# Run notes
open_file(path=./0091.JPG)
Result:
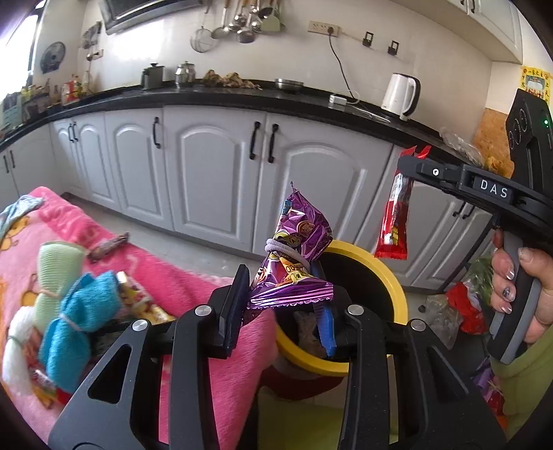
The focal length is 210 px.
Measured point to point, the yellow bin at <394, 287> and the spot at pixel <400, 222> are 25.5 cm apart.
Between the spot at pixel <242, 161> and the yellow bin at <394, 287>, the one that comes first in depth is the yellow bin at <394, 287>.
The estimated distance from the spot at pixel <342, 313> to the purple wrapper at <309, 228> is 5.0 cm.
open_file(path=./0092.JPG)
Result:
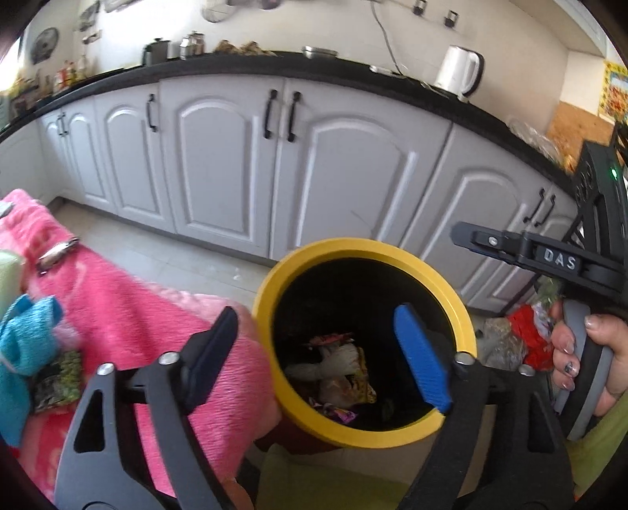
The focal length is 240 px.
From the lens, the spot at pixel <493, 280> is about 70.7 cm away.
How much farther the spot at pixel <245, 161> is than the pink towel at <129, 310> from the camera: 46.2 cm.
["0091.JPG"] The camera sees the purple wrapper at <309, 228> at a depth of 11.5 cm.
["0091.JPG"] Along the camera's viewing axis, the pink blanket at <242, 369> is 17.4 cm out.
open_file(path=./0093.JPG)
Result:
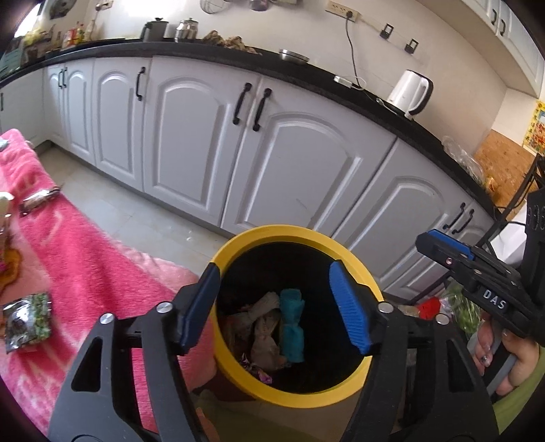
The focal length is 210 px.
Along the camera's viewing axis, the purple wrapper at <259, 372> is 29.6 cm out.
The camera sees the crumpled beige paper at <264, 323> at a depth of 41.1 cm.
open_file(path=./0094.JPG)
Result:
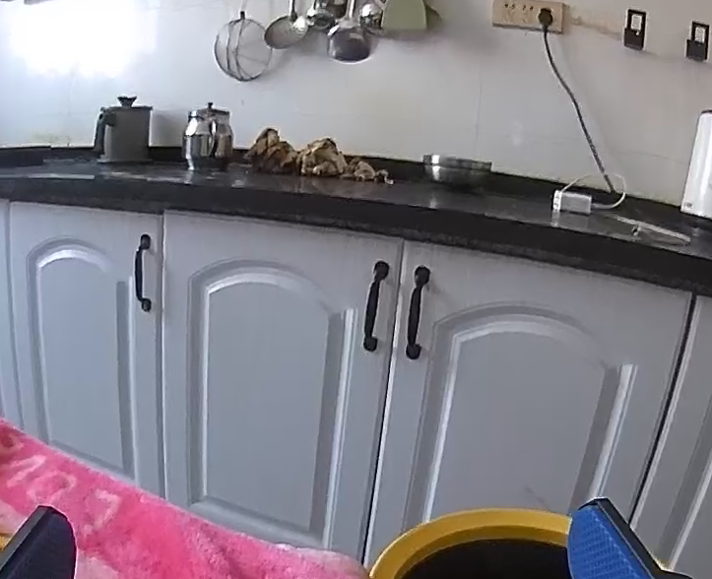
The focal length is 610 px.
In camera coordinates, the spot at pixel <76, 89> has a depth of 162.2 cm.
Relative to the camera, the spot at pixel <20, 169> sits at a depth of 109.2 cm.
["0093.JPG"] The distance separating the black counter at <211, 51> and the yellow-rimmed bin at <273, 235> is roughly 50.4 cm.
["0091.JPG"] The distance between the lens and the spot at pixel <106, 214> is 107.2 cm.
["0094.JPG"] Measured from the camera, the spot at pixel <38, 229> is 103.5 cm away.
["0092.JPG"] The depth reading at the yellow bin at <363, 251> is 33.9 cm.
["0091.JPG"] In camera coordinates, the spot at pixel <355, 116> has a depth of 51.1 cm.
